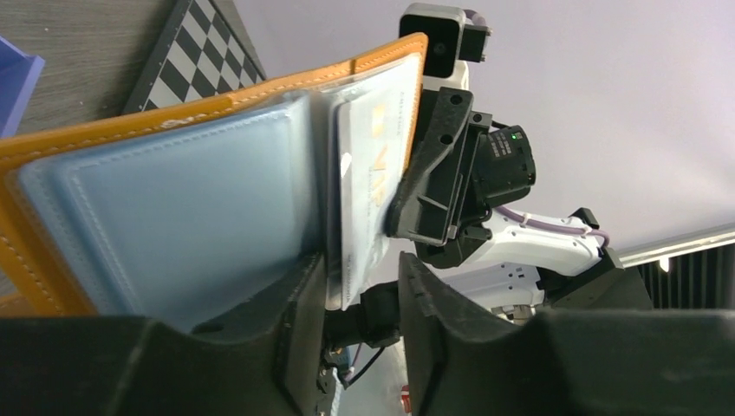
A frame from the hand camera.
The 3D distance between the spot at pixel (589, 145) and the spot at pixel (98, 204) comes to eighty-seven centimetres.
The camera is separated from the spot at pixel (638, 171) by seventy-eight centimetres.
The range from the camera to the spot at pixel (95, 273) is eight centimetres.
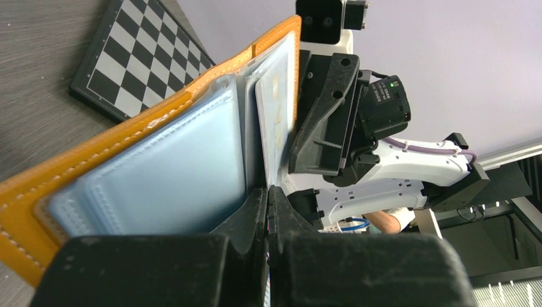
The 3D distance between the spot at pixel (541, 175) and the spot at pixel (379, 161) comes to four hundred forty-five centimetres.
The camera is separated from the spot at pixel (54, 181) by seven centimetres.
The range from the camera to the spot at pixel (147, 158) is nine centimetres.
